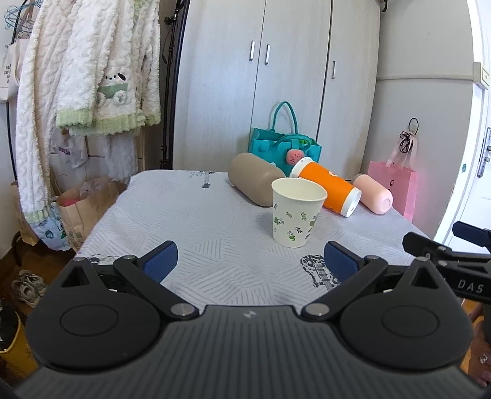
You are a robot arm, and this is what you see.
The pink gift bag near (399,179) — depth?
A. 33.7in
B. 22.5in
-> A
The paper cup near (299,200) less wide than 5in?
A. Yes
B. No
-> A
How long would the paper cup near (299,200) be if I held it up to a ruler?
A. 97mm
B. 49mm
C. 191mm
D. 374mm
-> A
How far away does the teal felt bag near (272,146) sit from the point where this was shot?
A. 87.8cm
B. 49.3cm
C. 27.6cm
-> A
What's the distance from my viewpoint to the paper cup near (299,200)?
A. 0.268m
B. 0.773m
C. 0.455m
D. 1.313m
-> A
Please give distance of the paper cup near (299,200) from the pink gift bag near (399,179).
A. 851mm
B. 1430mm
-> A
